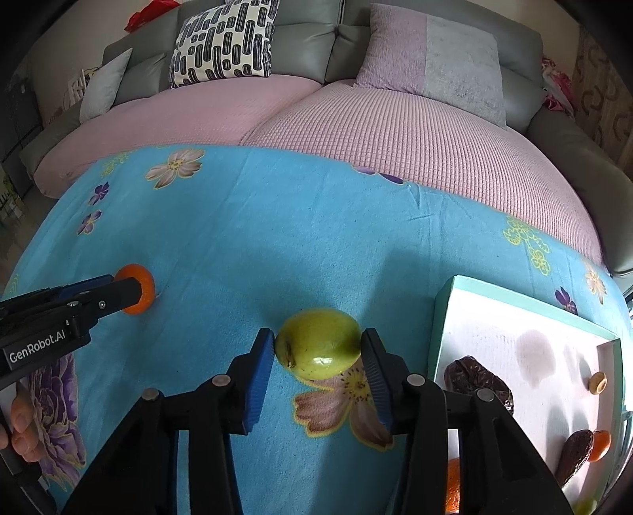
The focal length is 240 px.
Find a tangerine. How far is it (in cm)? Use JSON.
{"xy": [135, 270], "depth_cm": 14.4}
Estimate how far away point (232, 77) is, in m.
0.528
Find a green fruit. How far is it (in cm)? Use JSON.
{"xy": [317, 344], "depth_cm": 10.8}
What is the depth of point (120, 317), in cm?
15.0
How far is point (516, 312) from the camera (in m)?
0.139
